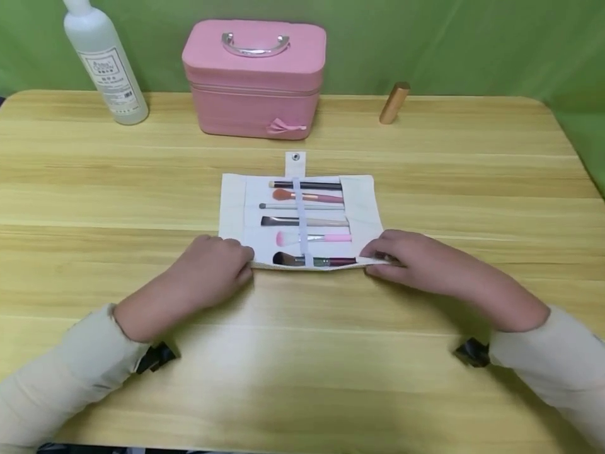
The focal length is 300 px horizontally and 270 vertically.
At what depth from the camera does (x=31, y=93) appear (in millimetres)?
496

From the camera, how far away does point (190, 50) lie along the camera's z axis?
0.40 meters

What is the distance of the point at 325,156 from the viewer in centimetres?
50.7

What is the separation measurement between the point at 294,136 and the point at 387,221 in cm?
21.3

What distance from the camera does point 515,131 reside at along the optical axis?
0.58 m

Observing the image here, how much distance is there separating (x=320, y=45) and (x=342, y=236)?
29.6cm

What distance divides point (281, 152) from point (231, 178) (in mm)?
103

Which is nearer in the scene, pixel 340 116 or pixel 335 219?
pixel 335 219

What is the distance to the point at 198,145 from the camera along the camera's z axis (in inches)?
19.29

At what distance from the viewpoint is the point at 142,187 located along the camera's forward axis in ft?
1.43

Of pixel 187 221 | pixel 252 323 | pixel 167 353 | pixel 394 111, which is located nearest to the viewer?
pixel 167 353

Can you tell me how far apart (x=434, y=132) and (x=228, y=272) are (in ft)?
1.49

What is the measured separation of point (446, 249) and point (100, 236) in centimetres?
43.3

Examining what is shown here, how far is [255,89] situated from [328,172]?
173 mm

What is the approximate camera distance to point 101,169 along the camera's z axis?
442 millimetres

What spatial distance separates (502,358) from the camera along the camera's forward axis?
315 mm

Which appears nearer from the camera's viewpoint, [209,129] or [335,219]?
[335,219]

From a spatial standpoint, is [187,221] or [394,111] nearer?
[187,221]

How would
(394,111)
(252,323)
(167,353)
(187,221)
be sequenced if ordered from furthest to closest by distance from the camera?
(394,111)
(187,221)
(252,323)
(167,353)

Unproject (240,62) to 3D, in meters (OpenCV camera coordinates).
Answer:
(-0.084, -0.249, 0.405)

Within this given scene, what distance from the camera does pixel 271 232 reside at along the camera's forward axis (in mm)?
422

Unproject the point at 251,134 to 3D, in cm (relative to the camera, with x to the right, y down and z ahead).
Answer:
(-8.6, -17.2, 50.4)

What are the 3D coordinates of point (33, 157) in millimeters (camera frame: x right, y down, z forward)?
(-440, -127, 439)
